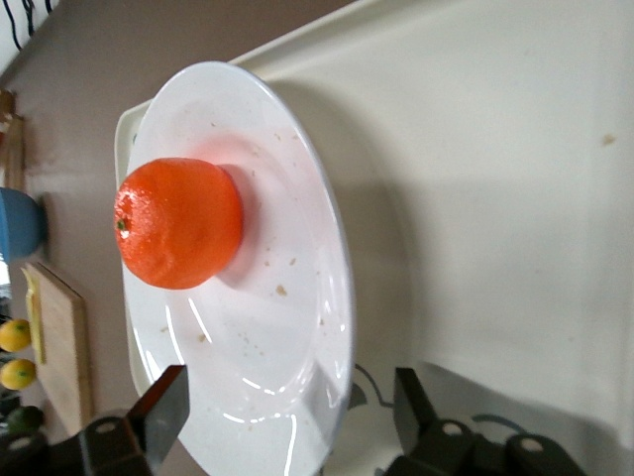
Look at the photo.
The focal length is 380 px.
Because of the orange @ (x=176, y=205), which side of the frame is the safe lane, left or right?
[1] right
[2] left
1
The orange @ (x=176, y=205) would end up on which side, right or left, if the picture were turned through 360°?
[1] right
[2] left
2
